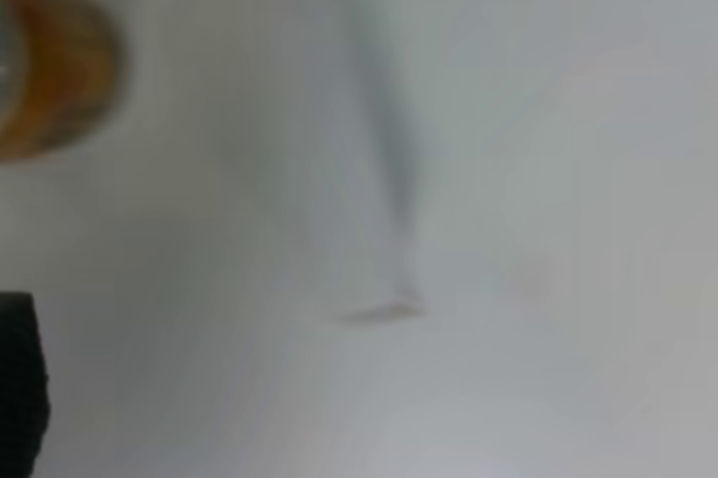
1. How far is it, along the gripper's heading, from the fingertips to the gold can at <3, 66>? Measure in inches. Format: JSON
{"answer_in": 5.7}
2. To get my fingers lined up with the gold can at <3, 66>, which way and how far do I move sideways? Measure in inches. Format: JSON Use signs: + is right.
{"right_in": -4.3}
